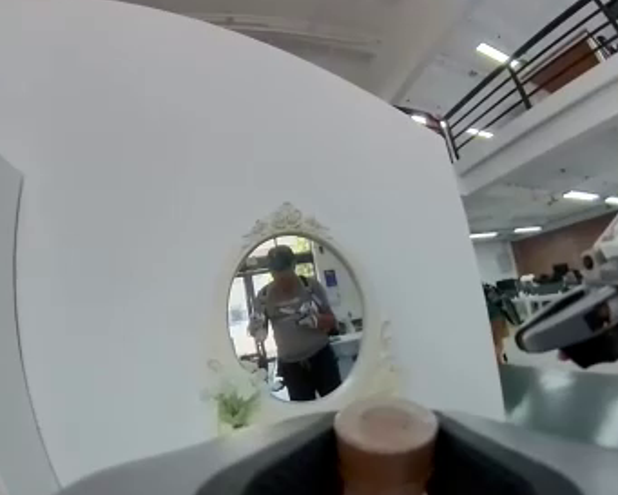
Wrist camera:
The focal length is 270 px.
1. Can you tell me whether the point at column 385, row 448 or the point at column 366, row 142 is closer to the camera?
point at column 385, row 448
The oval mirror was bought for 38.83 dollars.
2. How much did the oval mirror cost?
The oval mirror cost 38.83 dollars.
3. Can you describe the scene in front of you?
An oval mirror with an ornate cream frame stands out against a large white wall or panel, and it reflects a person holding some equipment. White flowers with green leaves are near the lower left of the mirror, and a blurry brownish cylindrical object is close to you at the bottom. To the right is an open indoor space with ceiling lights and an upper level with a dark railing.
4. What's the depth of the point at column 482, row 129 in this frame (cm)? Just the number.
262.5
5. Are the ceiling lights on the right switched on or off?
The ceiling lights on the right are switched on.
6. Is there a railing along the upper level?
Yes, a dark railing runs along the upper level at the top right.
